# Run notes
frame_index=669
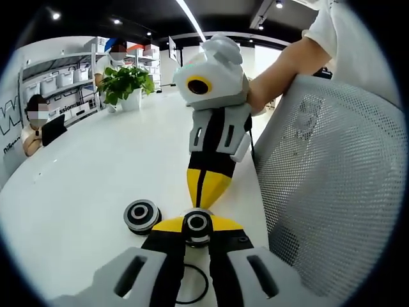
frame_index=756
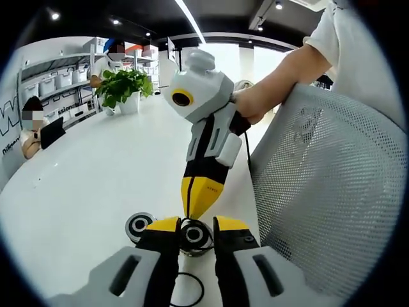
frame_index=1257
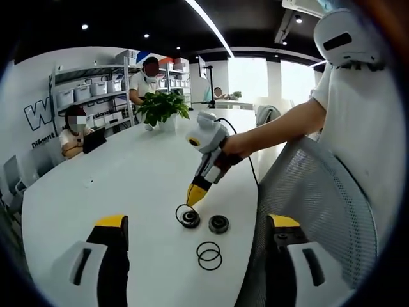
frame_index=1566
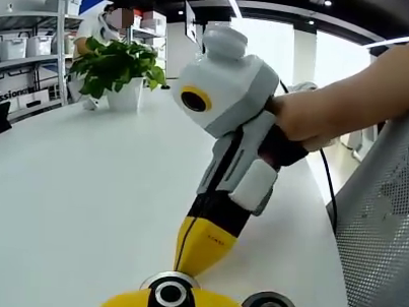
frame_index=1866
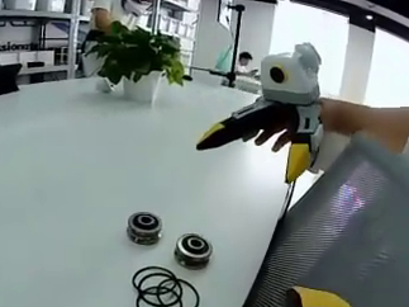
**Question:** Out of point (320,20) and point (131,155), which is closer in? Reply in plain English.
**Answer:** Pretty sure it's point (131,155).

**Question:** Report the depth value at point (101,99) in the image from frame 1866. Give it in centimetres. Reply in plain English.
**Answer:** I'd say 92.1 centimetres.

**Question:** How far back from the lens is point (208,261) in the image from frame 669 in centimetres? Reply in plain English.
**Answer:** I'd say 10.1 centimetres.

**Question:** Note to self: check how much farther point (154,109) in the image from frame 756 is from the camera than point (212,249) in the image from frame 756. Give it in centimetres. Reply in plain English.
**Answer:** 60.6 centimetres behind.

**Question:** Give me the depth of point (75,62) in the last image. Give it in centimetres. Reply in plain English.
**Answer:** Maybe 242.0 centimetres.

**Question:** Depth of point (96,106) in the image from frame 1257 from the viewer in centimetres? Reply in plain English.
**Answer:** Its depth is about 200.2 centimetres.

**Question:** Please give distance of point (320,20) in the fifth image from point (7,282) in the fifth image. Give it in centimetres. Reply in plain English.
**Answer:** Straight line: 640.6 centimetres.

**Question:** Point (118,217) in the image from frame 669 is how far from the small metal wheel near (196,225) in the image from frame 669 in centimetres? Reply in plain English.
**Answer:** Around 10.6 centimetres.

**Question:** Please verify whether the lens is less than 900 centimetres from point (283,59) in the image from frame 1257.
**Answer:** Yes

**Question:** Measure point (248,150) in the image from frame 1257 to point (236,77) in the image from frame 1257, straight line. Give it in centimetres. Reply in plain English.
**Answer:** Roughly 587.2 centimetres.

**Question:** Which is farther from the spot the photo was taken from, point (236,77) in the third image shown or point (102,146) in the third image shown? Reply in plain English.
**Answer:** The farther one is point (236,77) in the third image shown.

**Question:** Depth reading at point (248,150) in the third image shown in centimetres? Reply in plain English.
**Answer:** 30.1 centimetres.

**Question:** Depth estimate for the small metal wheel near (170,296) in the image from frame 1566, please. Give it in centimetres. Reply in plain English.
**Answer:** That's 11.2 centimetres.

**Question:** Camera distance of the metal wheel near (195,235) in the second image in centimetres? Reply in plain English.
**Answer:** It's 12.9 centimetres away.

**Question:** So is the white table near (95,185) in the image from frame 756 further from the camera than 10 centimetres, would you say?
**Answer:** Yes

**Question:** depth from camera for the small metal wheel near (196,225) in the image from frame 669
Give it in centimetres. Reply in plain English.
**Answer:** Somewhere near 12.4 centimetres.

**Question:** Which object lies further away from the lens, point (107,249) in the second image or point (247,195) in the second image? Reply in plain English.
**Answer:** The more distant is point (247,195) in the second image.

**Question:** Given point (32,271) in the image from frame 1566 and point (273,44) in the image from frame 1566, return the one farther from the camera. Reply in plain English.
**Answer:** It would be point (273,44) in the image from frame 1566.

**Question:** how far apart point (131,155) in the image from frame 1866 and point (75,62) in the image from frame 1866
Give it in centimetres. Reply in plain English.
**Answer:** Close to 241.5 centimetres.

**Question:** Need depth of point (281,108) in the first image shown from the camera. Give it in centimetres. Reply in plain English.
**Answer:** I'd say 22.0 centimetres.

